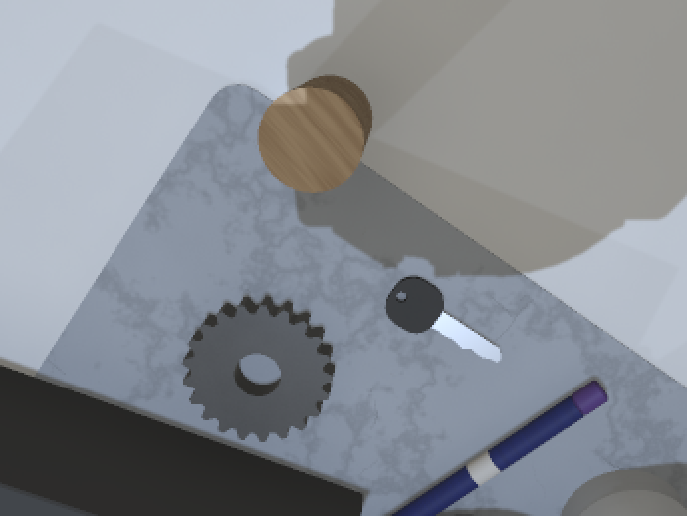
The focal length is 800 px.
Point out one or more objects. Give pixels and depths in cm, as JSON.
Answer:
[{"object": "gear", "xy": [249, 397], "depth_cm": 30.5}, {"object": "key", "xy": [433, 313], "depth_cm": 29.9}, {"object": "cylinder", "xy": [315, 134], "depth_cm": 22.5}, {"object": "pen", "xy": [492, 463], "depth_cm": 30.7}]

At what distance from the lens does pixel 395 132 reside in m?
0.28

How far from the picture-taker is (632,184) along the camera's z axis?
28.3cm

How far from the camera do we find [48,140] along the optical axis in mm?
296

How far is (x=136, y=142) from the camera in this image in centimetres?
29.4

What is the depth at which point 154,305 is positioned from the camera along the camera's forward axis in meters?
0.31

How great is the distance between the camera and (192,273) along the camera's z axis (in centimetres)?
30.5

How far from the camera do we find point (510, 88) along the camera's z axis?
278 mm
